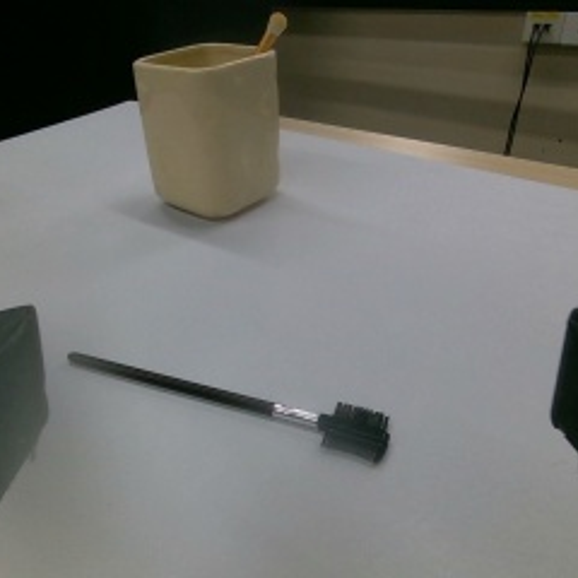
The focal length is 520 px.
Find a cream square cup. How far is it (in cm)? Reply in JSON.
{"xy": [205, 83], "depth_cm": 33.2}
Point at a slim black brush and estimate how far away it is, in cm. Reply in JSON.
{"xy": [355, 427], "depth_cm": 21.6}
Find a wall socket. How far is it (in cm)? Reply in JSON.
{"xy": [574, 27], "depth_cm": 117.7}
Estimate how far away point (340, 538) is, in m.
0.182
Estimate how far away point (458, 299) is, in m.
0.291
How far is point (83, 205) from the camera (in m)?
0.435
